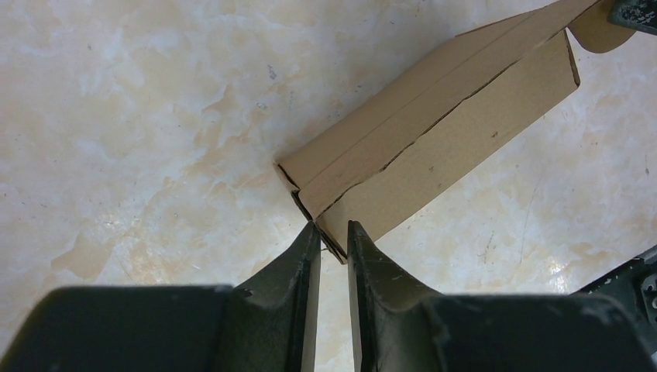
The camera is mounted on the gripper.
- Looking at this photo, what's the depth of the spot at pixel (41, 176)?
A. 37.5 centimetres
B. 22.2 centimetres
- B.
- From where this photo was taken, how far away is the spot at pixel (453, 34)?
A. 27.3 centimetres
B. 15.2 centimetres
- A.
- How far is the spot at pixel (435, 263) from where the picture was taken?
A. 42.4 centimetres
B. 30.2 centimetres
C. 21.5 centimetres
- B.
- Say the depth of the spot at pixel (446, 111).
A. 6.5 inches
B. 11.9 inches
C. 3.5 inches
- A.
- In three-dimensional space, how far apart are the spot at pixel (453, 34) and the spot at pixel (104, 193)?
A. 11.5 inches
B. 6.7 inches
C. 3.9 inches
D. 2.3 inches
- A.
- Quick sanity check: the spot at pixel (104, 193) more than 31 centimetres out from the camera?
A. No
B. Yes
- A.
